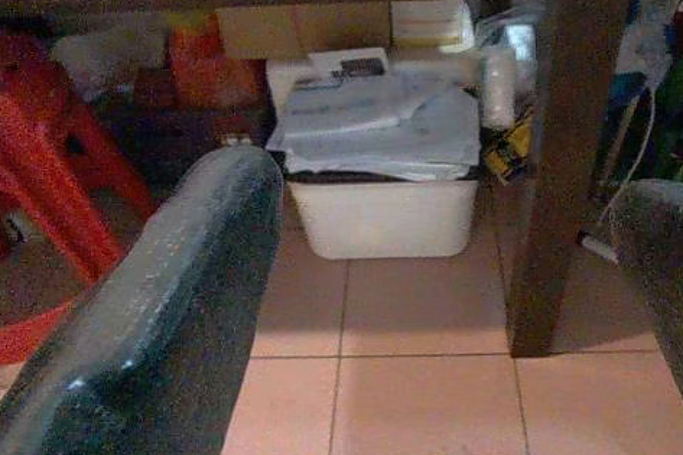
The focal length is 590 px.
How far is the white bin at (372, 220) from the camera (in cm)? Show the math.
Actual span ≈ 29.2 cm
Opposite edges: (301, 220), (471, 220)
Span in the image = 471 − 301 = 170 px
Depth = focal length × actual span ÷ span in the image = 590 × 29.2 ÷ 170 = 101.3 cm
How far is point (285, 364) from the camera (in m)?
0.924
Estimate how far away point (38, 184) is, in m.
0.769
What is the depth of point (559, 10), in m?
0.513
